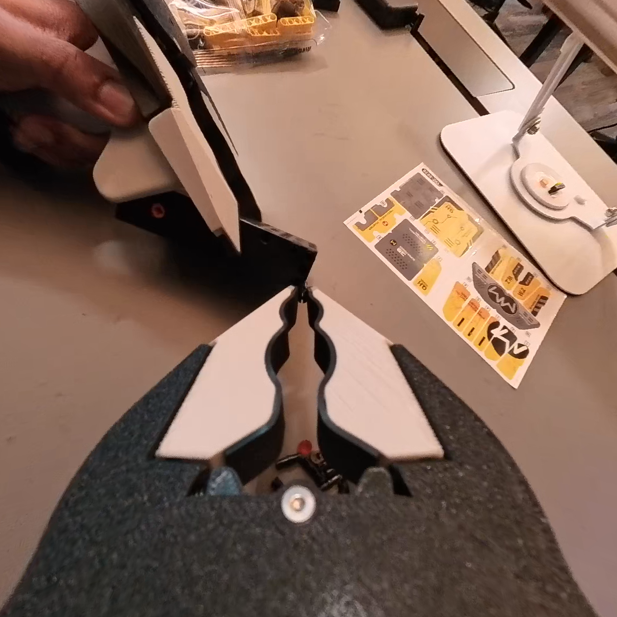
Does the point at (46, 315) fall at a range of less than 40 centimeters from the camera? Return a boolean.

True

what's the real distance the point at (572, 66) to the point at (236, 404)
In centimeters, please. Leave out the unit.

216.5

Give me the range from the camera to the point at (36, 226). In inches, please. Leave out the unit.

7.3

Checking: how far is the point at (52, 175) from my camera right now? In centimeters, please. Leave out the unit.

20.1

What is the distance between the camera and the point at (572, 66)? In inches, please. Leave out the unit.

56.0

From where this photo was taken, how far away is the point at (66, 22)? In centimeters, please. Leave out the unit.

14.4

